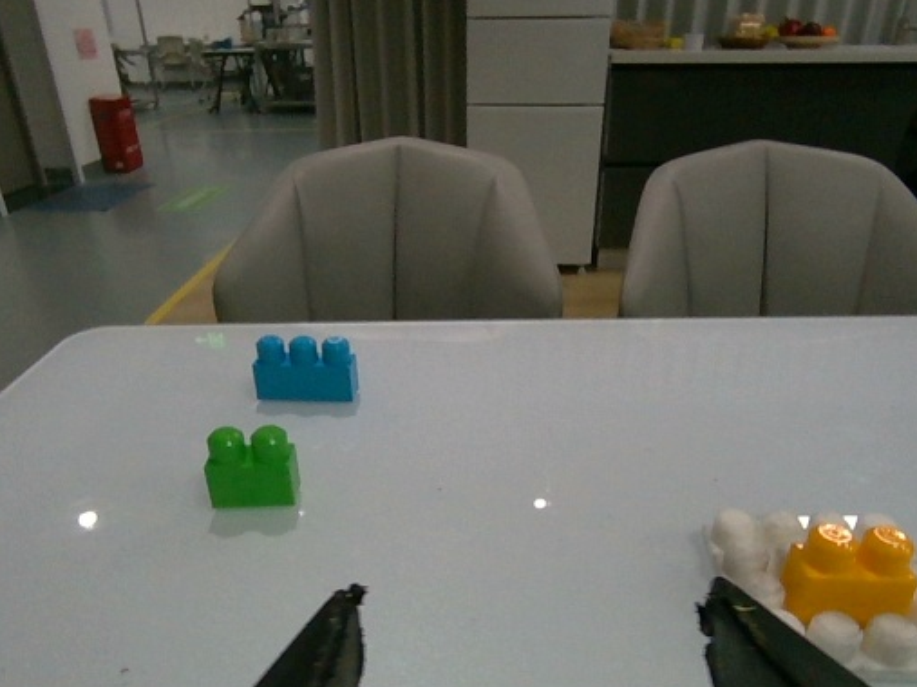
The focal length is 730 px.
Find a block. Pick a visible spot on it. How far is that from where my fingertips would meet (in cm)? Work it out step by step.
Where the fingertips would meet: at (509, 582), depth ≈ 10.2 cm
Block: at (299, 375), depth ≈ 68.7 cm
Forward = object depth - fingertip depth = 68.7 - 10.2 = 58.5 cm
Right of the fingertips ≈ -14.9 cm
Down from the fingertips ≈ -7.4 cm
Total distance = √(forward² + right² + down²) = √(58.5² + (-14.9)² + (-7.4)²) = 60.8 cm
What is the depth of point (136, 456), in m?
0.623
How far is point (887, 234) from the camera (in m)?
0.953
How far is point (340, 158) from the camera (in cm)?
94.3
